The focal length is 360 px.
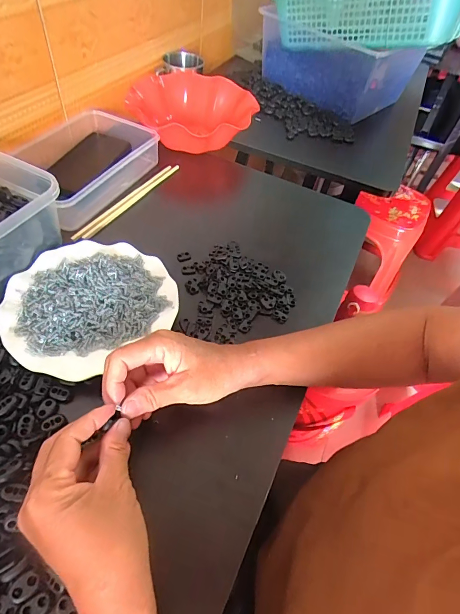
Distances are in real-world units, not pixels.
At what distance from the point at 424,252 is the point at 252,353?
163.0cm

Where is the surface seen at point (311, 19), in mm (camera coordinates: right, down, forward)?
(165, -583, 743)

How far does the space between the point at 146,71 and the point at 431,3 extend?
0.487 m

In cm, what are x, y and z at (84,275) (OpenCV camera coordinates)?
(-16.6, -3.6, 40.5)

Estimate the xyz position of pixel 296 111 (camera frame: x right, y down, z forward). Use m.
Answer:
(0.145, -0.432, 0.805)

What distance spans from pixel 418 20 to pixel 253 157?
325mm

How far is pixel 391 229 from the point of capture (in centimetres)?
114.1

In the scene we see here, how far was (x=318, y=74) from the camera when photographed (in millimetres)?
774

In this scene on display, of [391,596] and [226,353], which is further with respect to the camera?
[226,353]

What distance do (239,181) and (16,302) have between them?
1.396 feet

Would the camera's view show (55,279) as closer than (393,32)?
Yes

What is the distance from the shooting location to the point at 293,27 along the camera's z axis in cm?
78.4

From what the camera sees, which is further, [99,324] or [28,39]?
[28,39]

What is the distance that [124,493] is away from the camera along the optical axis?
0.787 feet

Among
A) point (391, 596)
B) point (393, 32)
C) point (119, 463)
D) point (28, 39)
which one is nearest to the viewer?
point (391, 596)

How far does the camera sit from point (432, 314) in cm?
36.7

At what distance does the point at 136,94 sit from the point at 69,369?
55.4 centimetres

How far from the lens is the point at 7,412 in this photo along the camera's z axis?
315mm

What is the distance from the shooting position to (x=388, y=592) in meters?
0.215

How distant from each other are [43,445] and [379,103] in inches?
36.33

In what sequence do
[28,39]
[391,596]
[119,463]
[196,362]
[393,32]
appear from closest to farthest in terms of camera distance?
[391,596]
[119,463]
[196,362]
[28,39]
[393,32]

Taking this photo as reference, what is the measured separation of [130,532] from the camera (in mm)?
226

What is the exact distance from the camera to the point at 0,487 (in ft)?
0.885
